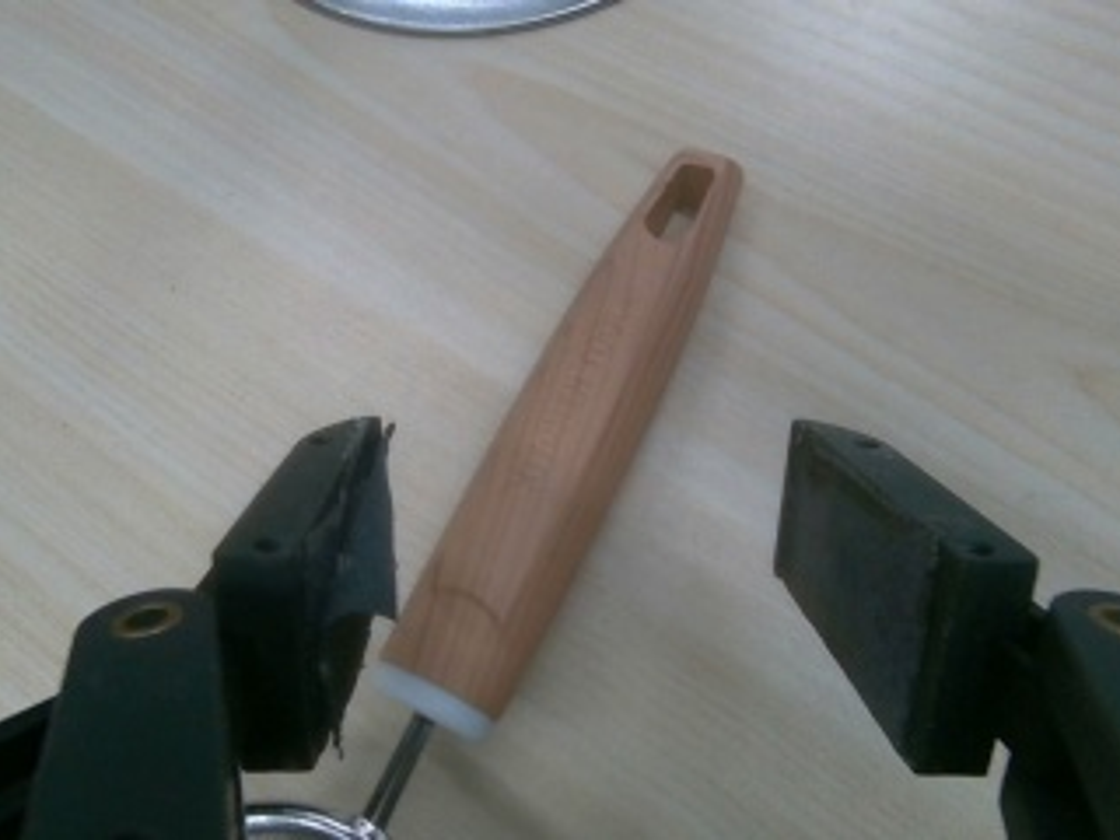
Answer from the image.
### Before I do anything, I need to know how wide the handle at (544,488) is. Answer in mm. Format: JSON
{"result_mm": 23}

